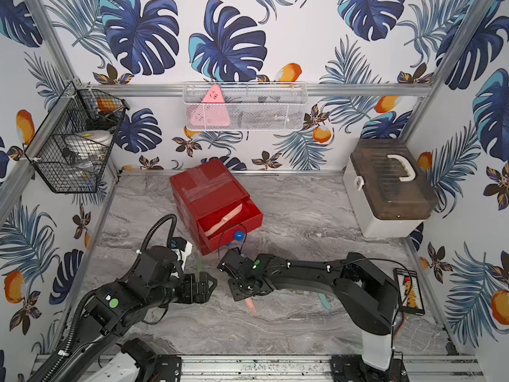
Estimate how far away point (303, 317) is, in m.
0.86
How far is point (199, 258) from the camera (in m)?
0.97
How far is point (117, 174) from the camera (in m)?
1.25
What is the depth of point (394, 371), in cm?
76.0
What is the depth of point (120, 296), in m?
0.49
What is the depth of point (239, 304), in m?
0.88
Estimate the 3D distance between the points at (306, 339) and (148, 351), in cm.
44.2
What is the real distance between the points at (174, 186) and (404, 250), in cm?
84.6
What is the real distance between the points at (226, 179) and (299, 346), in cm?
54.2
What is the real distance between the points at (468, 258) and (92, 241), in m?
1.25
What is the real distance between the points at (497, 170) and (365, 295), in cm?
53.8
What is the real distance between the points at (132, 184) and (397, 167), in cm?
103.5
